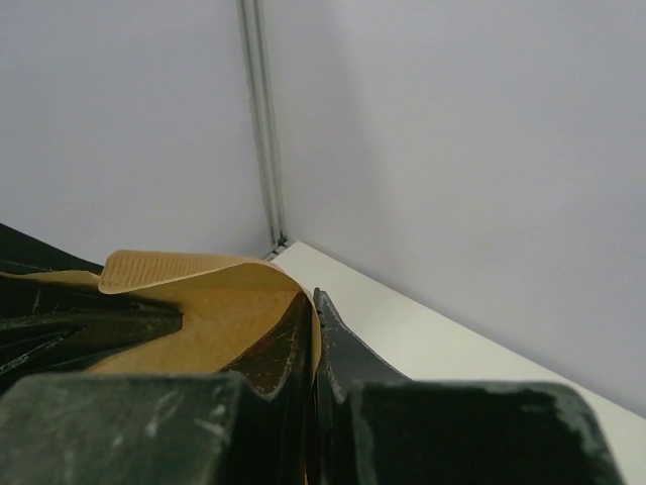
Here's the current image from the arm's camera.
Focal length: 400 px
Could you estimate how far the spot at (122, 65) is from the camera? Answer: approx. 533 mm
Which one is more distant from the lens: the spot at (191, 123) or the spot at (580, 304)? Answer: the spot at (191, 123)
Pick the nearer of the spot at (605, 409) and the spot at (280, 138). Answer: the spot at (605, 409)
